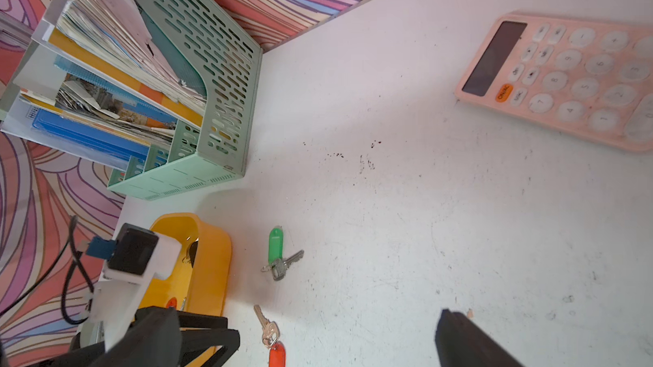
To move toward the calculator, should the gripper go up or down in the image?
Answer: up
Along the horizontal axis, is the end effector right of the silver key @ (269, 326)?
Answer: Yes
Tell me if the fingertips are on the left or right side of the calculator as seen in the image.
Answer: left
How does the silver key compare with the calculator in distance from the camera? Answer farther or closer.
Answer: farther
For moving the silver key to the calculator, state the direction in the image: up or down.
Answer: up
